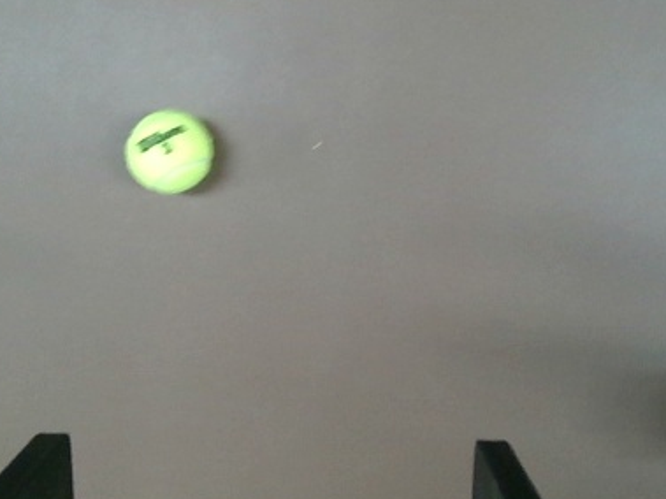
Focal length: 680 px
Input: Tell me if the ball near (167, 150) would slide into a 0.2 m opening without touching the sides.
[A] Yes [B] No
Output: A
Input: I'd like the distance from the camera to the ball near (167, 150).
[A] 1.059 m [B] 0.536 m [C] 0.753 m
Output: B
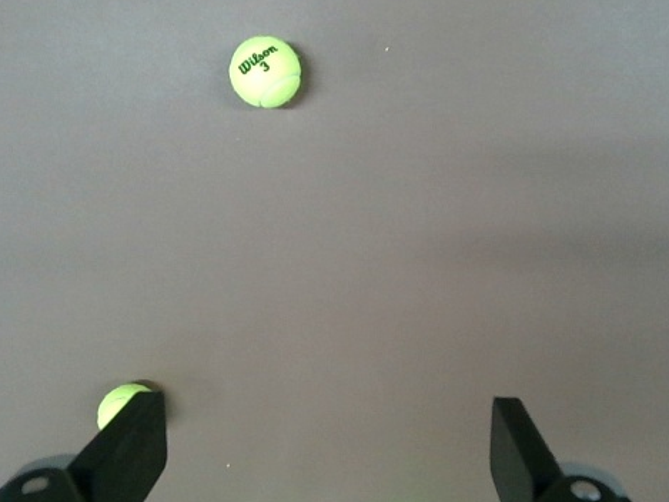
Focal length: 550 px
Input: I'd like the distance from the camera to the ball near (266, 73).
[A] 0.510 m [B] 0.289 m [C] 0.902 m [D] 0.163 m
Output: A
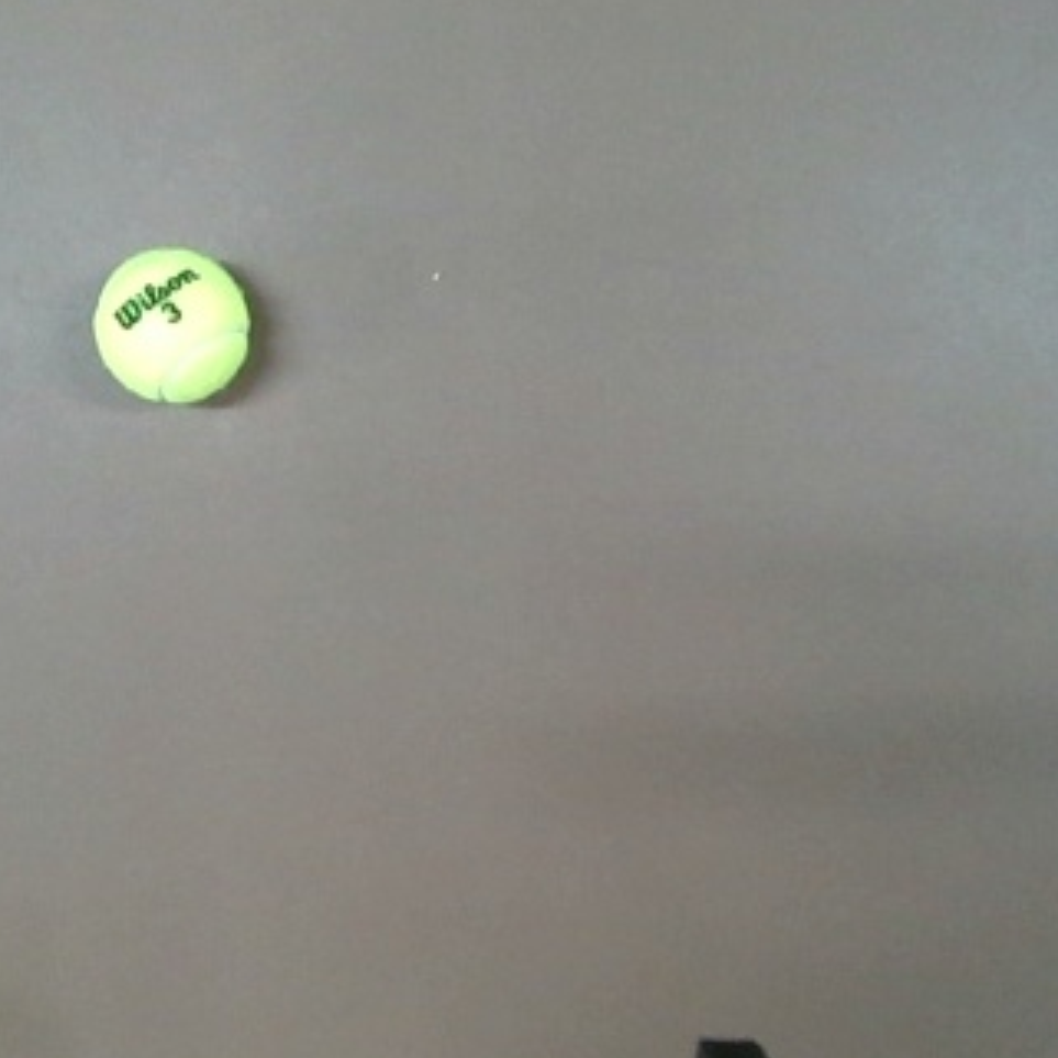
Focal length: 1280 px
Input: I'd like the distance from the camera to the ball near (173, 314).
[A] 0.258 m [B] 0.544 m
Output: B
